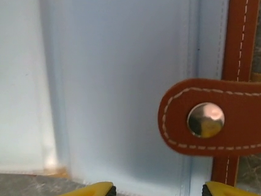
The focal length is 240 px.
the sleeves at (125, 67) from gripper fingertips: 50 mm
